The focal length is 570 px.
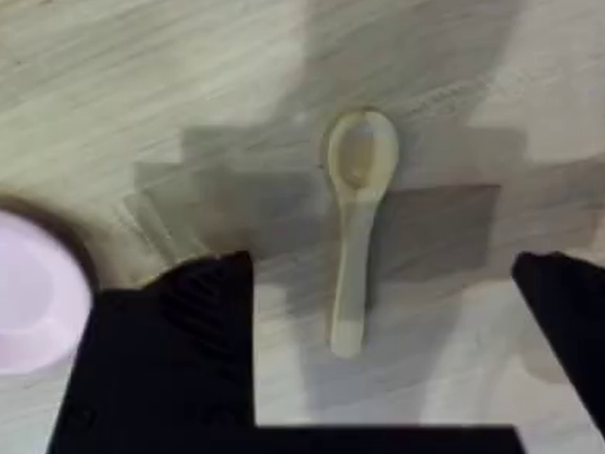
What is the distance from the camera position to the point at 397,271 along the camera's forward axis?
24.1cm

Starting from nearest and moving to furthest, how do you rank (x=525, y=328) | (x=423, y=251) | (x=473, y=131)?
(x=473, y=131), (x=423, y=251), (x=525, y=328)

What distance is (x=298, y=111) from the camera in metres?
0.20

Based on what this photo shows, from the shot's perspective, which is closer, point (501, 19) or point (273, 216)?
point (501, 19)

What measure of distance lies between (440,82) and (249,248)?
0.09m

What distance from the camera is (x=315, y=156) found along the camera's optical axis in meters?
0.21

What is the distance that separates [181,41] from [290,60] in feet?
0.12

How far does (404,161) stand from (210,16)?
8.7cm

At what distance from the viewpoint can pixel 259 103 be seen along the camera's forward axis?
0.656 feet

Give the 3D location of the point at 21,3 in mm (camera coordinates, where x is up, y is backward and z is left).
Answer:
(71, -176, 89)

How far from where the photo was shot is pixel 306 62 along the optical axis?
19.5cm

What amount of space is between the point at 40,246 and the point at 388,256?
0.14 m

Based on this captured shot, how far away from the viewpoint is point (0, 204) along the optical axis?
0.680 feet

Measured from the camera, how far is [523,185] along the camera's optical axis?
227 millimetres

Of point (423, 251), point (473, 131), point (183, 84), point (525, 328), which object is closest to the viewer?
point (183, 84)

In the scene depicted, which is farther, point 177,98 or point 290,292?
point 290,292

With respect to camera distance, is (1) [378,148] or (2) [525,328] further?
(2) [525,328]

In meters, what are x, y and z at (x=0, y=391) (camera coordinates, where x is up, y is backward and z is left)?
(-0.075, -0.252, 0.137)

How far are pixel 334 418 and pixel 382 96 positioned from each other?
16.0 cm

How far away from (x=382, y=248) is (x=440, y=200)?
29 millimetres

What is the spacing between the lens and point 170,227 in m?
0.22

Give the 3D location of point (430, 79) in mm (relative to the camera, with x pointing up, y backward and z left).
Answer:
(51, -203, -44)

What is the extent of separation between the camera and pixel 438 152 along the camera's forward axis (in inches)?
8.52
